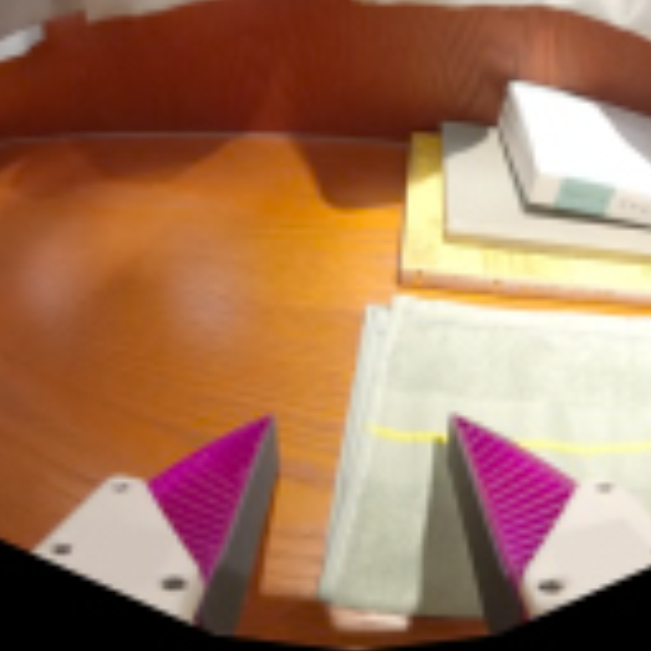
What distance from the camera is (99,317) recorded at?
0.969 ft

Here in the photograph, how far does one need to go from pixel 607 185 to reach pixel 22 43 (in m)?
0.64

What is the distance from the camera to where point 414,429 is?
22.7 cm

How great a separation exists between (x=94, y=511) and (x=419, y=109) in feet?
1.42

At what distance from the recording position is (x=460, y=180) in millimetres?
334

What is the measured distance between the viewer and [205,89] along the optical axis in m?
0.43

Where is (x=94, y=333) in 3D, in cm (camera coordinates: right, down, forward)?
(-16.4, 1.1, 28.6)

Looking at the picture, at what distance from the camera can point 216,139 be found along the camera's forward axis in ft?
1.52

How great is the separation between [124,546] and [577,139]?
37.4 cm

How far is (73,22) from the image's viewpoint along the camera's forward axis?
38.4 cm

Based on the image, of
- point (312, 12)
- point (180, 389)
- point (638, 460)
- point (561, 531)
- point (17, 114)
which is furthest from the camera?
point (17, 114)

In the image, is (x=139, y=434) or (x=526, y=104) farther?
(x=526, y=104)

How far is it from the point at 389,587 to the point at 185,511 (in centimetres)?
11.9

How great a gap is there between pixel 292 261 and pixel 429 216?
0.11 metres

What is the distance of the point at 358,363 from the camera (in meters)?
0.26

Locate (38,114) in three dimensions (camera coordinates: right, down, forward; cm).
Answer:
(-43.0, -28.1, 49.3)

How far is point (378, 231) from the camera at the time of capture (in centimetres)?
34.3

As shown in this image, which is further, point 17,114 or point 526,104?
point 17,114

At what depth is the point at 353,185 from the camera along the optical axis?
0.39 meters

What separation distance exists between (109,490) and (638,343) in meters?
0.30

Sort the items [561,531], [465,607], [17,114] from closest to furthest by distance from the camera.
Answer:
[561,531], [465,607], [17,114]

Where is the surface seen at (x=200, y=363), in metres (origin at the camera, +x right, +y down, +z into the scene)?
(-0.077, 0.025, 0.269)

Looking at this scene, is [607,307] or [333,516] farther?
[607,307]
